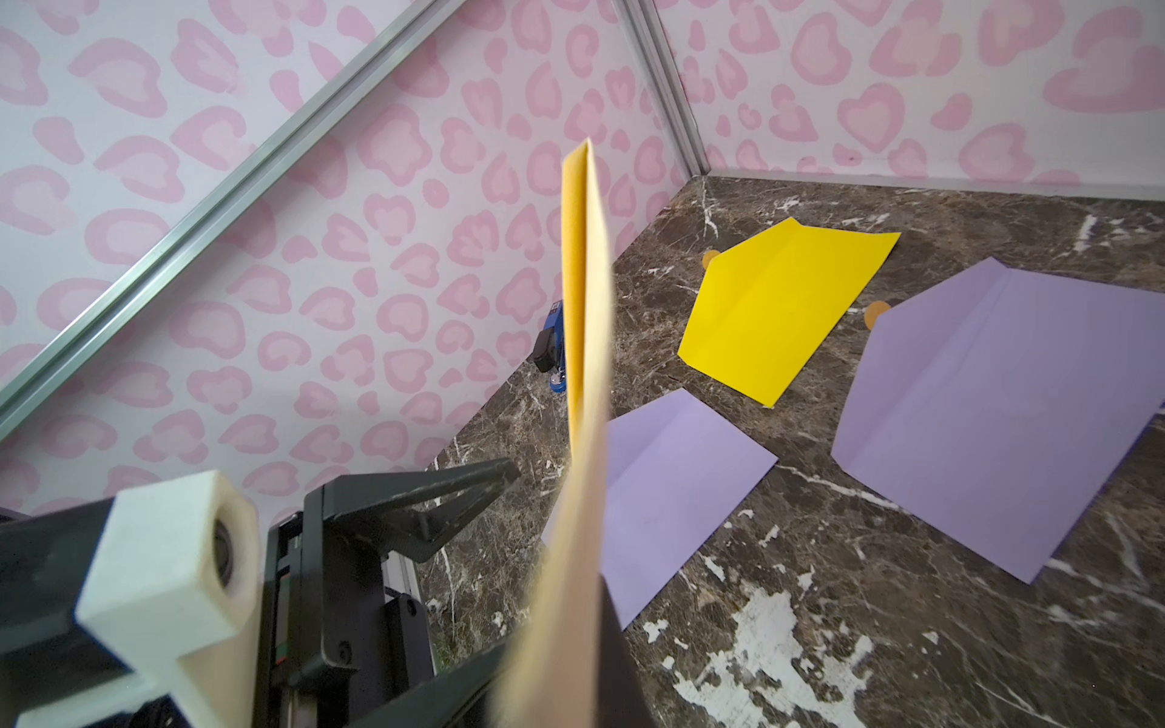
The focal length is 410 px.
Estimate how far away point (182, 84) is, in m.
0.414
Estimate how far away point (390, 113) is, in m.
0.506
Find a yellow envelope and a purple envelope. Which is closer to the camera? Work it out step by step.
Yellow envelope: pixel (783, 284), depth: about 46.1 cm
Purple envelope: pixel (1009, 387), depth: about 29.8 cm
Depths: 29.8 < 46.1
Answer: purple envelope
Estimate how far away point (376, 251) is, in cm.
55.6
